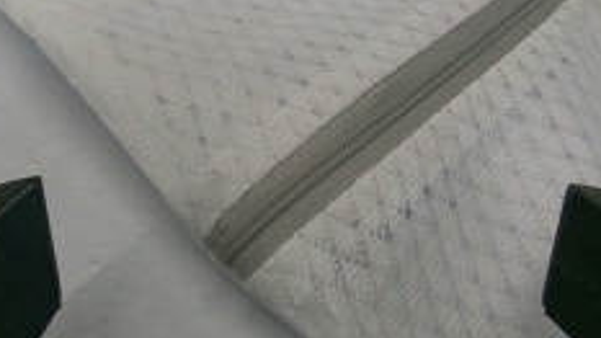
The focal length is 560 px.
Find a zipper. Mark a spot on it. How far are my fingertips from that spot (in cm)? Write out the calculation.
Where the fingertips would meet: pixel (288, 195), depth ≈ 10.8 cm
Zipper: pixel (439, 70), depth ≈ 13.8 cm
Forward = object depth - fingertip depth = 13.8 - 10.8 = 3.0 cm
Right of the fingertips ≈ 3.9 cm
Down from the fingertips ≈ -3.2 cm
Straight-line distance = √(forward² + right² + down²) = √(3.0² + 3.9² + (-3.2)²) = 5.9 cm
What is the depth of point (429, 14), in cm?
14.6
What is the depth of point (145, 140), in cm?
12.7
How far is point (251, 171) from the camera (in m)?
0.124
